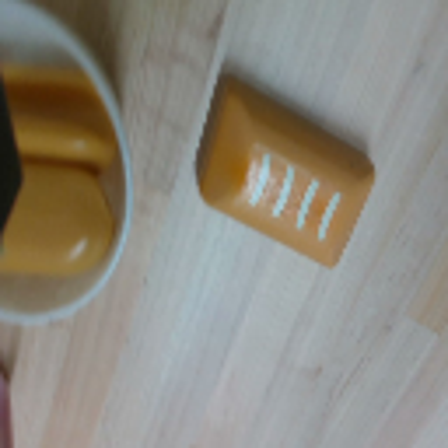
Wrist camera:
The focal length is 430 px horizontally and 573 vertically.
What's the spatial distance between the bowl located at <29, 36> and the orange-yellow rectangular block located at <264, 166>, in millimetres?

Approximately 126 mm.

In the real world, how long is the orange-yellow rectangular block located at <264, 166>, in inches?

Approximately 3.4 in.

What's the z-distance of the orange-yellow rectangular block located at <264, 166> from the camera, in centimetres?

Approximately 22.5 cm.

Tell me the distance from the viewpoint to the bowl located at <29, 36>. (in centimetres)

Approximately 21.5 cm.

